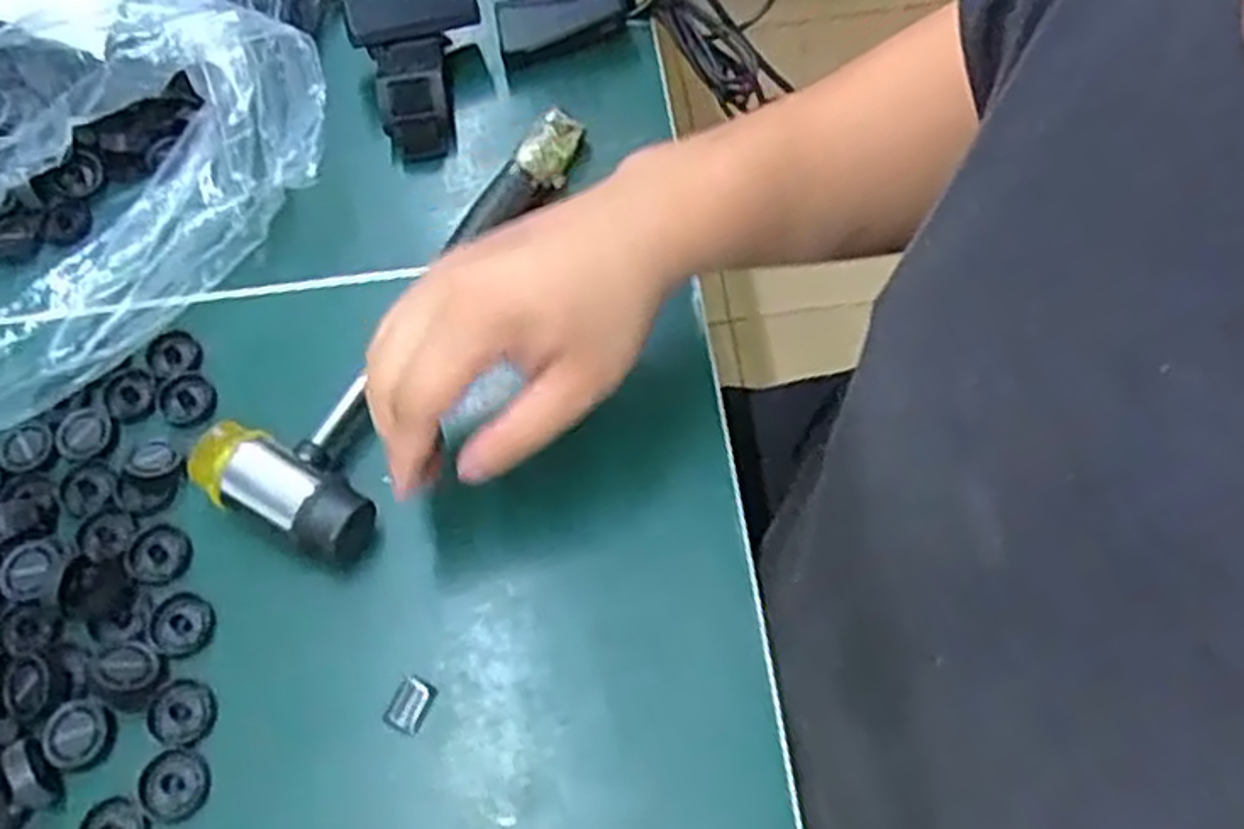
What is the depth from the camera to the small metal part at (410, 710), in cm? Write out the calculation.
Edge pixels: (424, 679), (397, 732)
Real size parallel to the image plane ≈ 2.3 cm
Size in pixels = √((424 - 397)² + (732 - 679)²) = 59 px
Focal length ≈ 1080 px
Distance from the camera = focal length · real size / size in pixels = 1080 · 2.3 / 59 = 42.1 cm
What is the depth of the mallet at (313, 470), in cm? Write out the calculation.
Edge pixels: (558, 109), (313, 560)
Real size parallel to the image plane ≈ 23.9 cm
Size in pixels = √((558 - 313)² + (560 - 109)²) = 513 px
Distance from the camera = focal length · real size / size in pixels = 1080 · 23.9 / 513 = 50.3 cm
